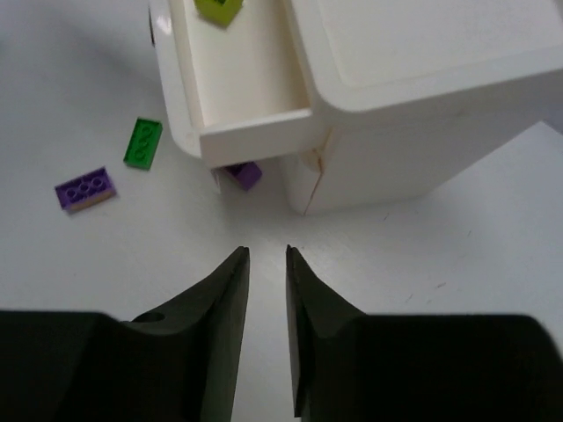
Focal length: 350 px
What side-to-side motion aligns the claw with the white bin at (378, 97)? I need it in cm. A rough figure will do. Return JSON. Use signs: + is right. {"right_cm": 6}
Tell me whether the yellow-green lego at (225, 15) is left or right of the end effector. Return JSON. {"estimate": "left"}
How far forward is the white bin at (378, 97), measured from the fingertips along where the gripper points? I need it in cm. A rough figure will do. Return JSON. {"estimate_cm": 9}
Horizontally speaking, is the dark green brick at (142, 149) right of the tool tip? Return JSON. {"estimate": false}
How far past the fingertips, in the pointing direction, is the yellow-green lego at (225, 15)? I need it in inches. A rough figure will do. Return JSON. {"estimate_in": 9}
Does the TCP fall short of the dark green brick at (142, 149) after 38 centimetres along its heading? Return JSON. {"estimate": false}
